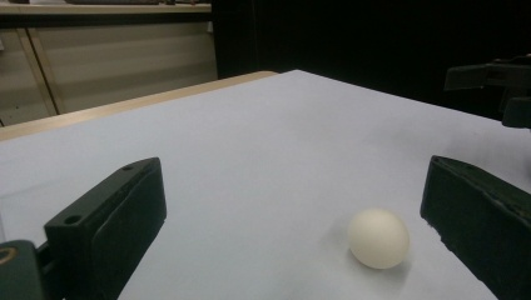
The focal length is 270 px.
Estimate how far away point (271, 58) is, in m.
1.36
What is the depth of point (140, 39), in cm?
143.5
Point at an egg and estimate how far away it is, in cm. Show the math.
Pixel: (378, 239)
Edge pixels: (348, 238), (410, 238)
Apparent span = 410 - 348 = 62 px
Physical span ≈ 3.9 cm
Distance from the camera = focal length · physical span / apparent span = 270 · 3.9 / 62 = 17.0 cm
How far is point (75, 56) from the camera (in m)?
1.26
